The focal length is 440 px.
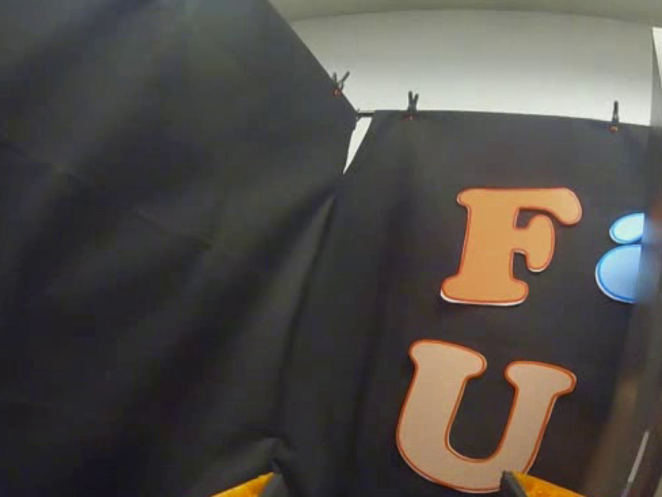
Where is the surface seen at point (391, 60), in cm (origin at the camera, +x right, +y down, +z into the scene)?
(28.9, -115.0, 211.8)

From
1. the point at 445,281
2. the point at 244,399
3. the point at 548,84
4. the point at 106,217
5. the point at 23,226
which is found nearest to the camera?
the point at 23,226

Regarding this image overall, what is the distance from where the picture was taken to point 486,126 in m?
1.016

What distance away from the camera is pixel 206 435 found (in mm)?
644

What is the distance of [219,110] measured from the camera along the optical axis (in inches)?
26.73

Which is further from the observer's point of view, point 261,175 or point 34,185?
point 261,175

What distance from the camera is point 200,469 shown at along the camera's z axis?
619 millimetres

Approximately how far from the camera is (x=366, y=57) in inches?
87.20

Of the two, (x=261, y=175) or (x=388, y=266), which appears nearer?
(x=261, y=175)

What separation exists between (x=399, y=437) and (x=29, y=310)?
26.61 inches

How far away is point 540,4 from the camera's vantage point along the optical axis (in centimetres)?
181.3

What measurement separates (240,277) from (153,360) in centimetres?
23.6

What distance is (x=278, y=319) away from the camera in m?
0.819

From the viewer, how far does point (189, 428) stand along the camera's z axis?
613 millimetres

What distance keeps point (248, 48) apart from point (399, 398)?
0.811 meters

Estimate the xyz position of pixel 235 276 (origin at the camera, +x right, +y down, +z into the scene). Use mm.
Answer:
(-165, 52, 729)

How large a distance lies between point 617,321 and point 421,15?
2265mm

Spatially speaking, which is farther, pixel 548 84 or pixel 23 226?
pixel 548 84

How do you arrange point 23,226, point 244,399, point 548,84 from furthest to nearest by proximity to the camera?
1. point 548,84
2. point 244,399
3. point 23,226

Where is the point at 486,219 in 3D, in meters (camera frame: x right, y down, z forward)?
(0.327, -0.073, 0.876)

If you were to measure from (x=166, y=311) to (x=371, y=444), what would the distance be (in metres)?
0.494

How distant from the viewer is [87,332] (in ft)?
1.545

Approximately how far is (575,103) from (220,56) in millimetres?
1552
